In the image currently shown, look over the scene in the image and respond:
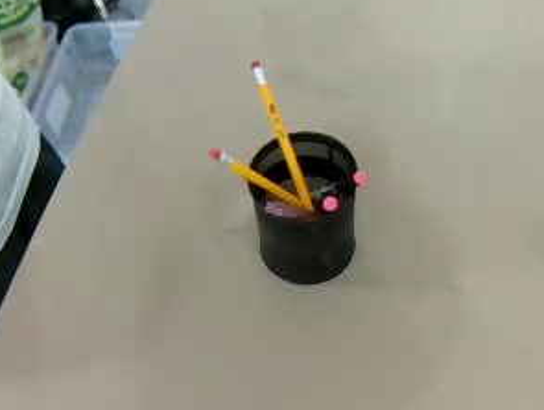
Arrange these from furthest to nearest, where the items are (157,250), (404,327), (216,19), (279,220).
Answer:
(216,19)
(157,250)
(404,327)
(279,220)

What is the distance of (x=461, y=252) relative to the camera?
566 mm

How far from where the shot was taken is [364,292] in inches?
21.69

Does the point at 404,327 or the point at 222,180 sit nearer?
the point at 404,327

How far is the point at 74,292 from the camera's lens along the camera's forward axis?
57.1cm

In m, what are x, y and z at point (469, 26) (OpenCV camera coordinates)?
(0.223, -0.205, 0.723)

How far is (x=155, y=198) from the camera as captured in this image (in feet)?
2.037

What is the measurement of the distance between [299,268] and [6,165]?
40.1cm

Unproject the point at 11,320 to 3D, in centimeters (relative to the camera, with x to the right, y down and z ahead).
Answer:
(-23.2, 9.9, 56.0)

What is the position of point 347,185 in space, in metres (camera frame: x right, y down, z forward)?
(0.055, -0.015, 0.490)

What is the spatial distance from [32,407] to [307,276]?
255mm

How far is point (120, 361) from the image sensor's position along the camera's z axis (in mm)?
532

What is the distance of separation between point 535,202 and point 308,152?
0.225 meters

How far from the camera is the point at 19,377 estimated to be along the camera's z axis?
52.9cm

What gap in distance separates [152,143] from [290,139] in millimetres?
184

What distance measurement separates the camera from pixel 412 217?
1.931ft

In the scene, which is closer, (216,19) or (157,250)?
(157,250)

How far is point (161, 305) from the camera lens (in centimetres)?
55.8

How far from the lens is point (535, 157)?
61.6 centimetres

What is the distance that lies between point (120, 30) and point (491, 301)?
1.660m

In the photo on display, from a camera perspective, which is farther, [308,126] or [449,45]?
[449,45]

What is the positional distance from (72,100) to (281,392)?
5.304 feet

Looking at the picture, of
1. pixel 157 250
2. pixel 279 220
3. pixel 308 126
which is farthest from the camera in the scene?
pixel 308 126
